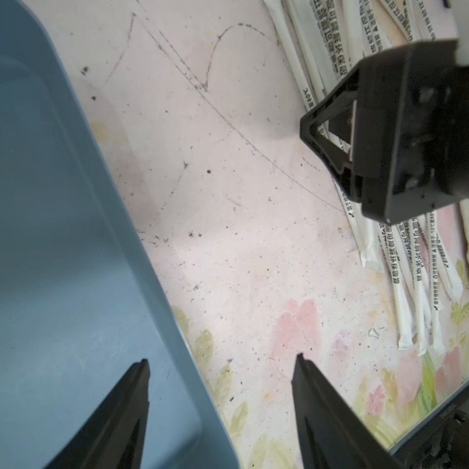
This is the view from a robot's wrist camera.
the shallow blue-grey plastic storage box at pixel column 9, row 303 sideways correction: left 11cm
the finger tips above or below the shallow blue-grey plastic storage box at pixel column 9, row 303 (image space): below
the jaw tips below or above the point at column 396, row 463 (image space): above
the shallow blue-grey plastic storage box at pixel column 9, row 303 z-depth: 13cm
